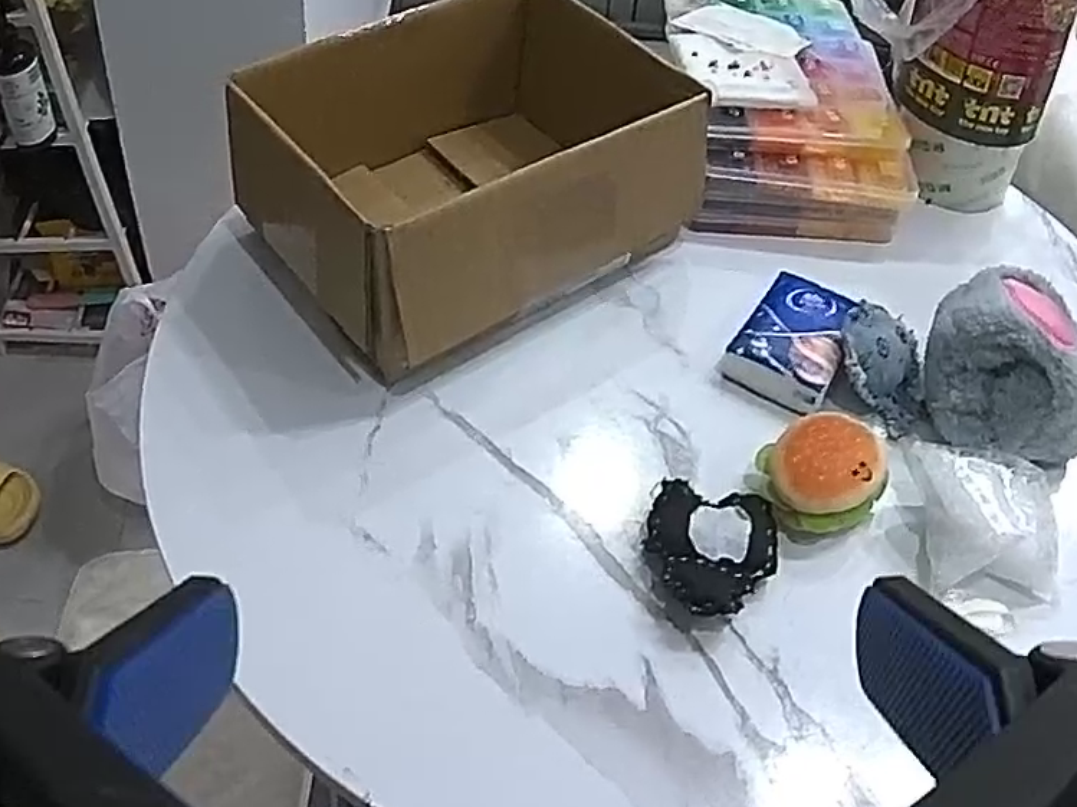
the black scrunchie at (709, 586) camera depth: 16.8 inches.
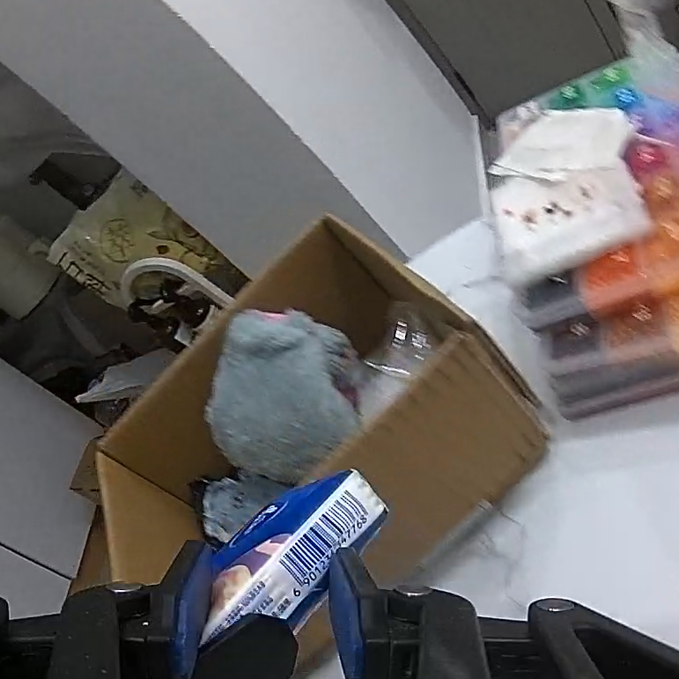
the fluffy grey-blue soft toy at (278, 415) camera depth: 13.1 inches.
